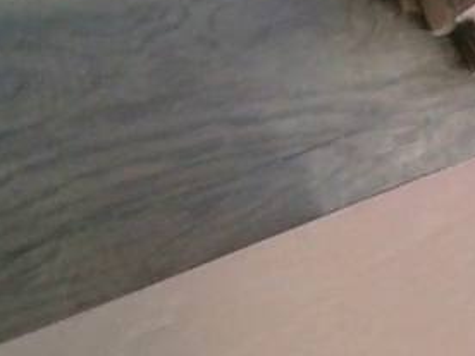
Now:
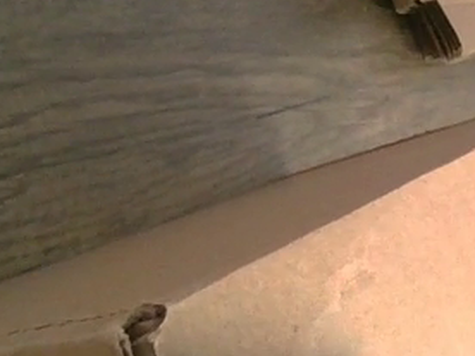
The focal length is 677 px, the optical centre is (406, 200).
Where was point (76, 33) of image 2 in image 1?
[101, 108]
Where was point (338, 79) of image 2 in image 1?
[372, 110]
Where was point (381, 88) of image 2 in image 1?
[421, 112]
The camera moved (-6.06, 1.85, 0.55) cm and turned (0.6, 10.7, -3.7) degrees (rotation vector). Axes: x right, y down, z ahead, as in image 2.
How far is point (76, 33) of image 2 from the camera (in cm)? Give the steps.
In image 1: (101, 108)
Lens distortion: small
Without the rotation = (101, 108) rotated by (-0.6, -10.7, 3.7) degrees = (-59, 79)
Disparity in x = -59 − 76 = -135 px
Pixels from centre = -59 − 406 = -465 px
Depth = (focal length × move right − pixels from centre × move ahead) ÷ disparity = (677 × (-6.06) − (-465) × 0.55) ÷ (-135) = (-4102.62 − (-255.75)) ÷ (-135) = -3846.87 ÷ (-135) = 28.5 cm
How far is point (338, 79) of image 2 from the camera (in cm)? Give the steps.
In image 1: (372, 110)
Lens distortion: small
Without the rotation = (372, 110) rotated by (-0.6, -10.7, 3.7) degrees = (249, 109)
Disparity in x = 249 − 338 = -89 px
Pixels from centre = 249 − 406 = -157 px
Depth = (focal length × move right − pixels from centre × move ahead) ÷ disparity = (677 × (-6.06) − (-157) × 0.55) ÷ (-89) = (-4102.62 − (-86.35)) ÷ (-89) = -4016.27 ÷ (-89) = 45.1 cm
